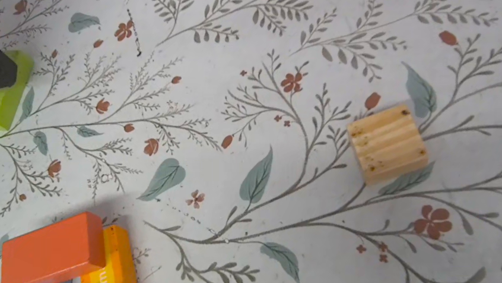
Operator: For grasp planning: is the width of the orange block seen at column 54, row 253 more than 5 cm?
Robot: no
Operator: In this wrist photo, which way must the orange block seen at column 54, row 253 be shifted sideways to sit at the horizontal centre?
Robot: right
